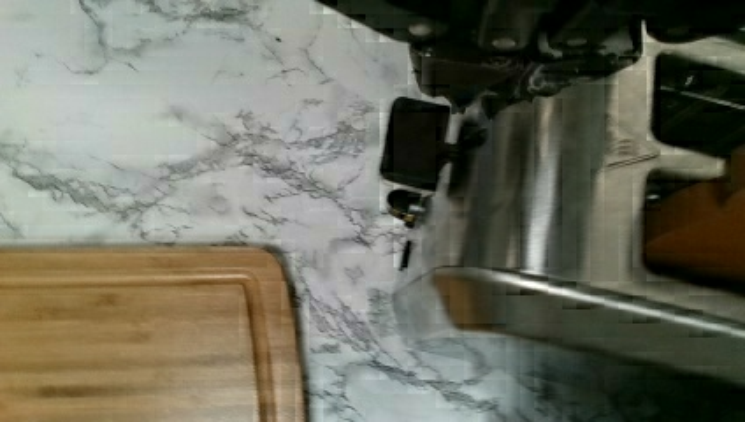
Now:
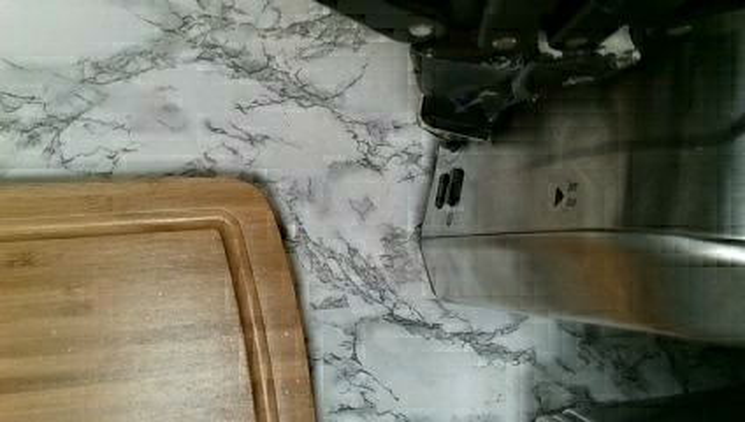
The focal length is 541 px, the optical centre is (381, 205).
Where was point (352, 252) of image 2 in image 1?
[345, 309]
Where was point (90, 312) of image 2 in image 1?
[148, 341]
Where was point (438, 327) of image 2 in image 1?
[413, 375]
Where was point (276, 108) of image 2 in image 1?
[294, 198]
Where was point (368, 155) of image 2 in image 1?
[360, 234]
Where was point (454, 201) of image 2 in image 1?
[406, 264]
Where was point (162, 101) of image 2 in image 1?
[214, 193]
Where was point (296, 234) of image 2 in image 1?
[302, 293]
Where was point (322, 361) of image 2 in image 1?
[317, 396]
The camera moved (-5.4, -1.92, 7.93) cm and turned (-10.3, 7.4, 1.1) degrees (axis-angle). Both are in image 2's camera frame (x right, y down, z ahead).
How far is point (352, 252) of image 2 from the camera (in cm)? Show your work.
In image 1: (345, 309)
Lens distortion: small
Corrected for the turn = (345, 309) rotated by (10.3, -7.4, -1.1) degrees = (276, 213)
Shift in x = 276 − 352 = -76 px
Pixels from centre = 276 − 381 = -105 px
Depth = (focal length × move right − pixels from centre × move ahead) / shift = (541 × (-5.4) − (-105) × 7.93) / (-76) = (-2921.4 − (-832.65)) / (-76) = -2088.75 / (-76) = 27.5 cm
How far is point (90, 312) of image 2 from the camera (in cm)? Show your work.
In image 1: (148, 341)
Lens distortion: small
Corrected for the turn = (148, 341) rotated by (10.3, -7.4, -1.1) degrees = (70, 252)
Shift in y = 252 − 312 = -60 px
Pixels from centre = 252 − 205 = 47 px
Depth = (focal length × move down − pixels from centre × move ahead) / shift = (541 × (-1.92) − 47 × 7.93) / (-60) = (-1038.72 − 372.71) / (-60) = -1411.43 / (-60) = 23.5 cm
